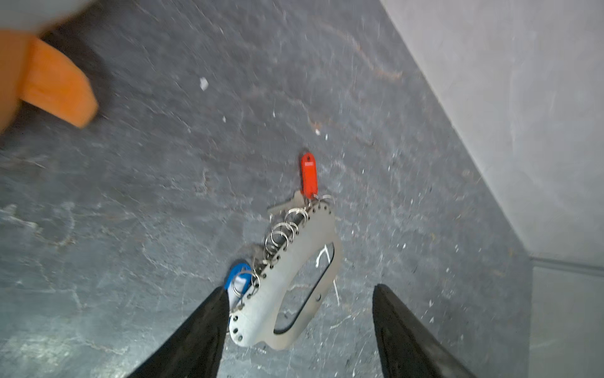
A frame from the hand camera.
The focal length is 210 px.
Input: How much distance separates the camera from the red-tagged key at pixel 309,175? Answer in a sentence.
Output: The camera sees the red-tagged key at pixel 309,175 at a depth of 9.4 inches.
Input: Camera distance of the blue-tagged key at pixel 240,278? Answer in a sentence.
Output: The depth at the blue-tagged key at pixel 240,278 is 7.6 inches.
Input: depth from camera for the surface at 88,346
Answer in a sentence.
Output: The surface at 88,346 has a depth from the camera of 5.5 inches.
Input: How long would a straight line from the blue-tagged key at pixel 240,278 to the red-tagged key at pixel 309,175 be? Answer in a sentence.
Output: From the blue-tagged key at pixel 240,278 to the red-tagged key at pixel 309,175 it is 4.7 inches.
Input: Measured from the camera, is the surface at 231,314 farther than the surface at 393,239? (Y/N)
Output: N.
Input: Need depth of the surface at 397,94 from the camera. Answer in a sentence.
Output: The surface at 397,94 appears at a camera distance of 14.1 inches.
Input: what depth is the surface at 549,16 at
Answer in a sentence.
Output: From the lens, the surface at 549,16 is about 11.8 inches away.
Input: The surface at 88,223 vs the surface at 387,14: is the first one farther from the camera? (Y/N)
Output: N.
